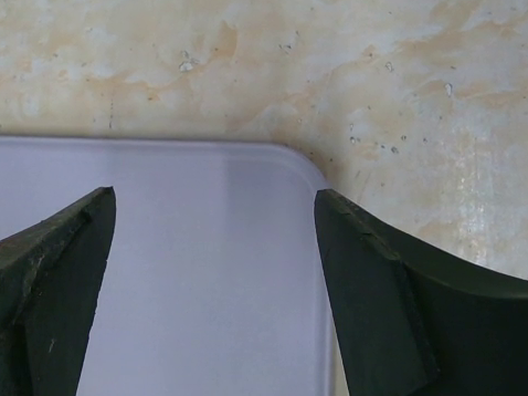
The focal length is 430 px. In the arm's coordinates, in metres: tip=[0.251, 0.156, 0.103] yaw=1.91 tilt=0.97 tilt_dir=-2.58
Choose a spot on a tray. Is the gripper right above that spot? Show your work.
Tray: pixel (212, 312)
Going straight down, the gripper lands at: (266, 186)
Gap right in the image: about -0.030 m
Gap up in the image: about -0.071 m
Image right, in the arm's axes = (cos(yaw), sin(yaw)) = (cos(1.91), sin(1.91)) = (-0.333, 0.943)
Image up, in the arm's axes = (-sin(yaw), cos(yaw)) = (-0.943, -0.333)
Move = gap right * image right + gap up * image up = -0.030 * (-0.333, 0.943) + (-0.071) * (-0.943, -0.333) = (0.077, -0.005) m
Target = tip + move = (0.251, 0.156) + (0.077, -0.005) = (0.328, 0.151) m
Distance to move = sqrt(0.077^2 + (-0.005)^2) = 0.077 m
Lined up (within 0.02 m)? 0.077 >= 0.02, so no
